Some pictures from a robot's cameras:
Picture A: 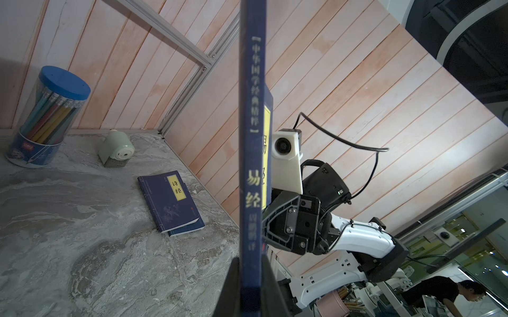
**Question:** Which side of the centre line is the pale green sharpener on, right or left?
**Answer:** Left

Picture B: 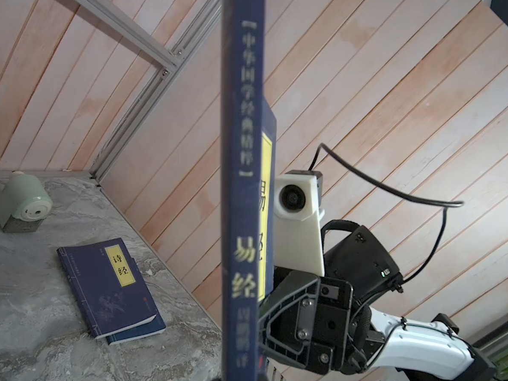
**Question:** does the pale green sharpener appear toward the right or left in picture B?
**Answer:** Left

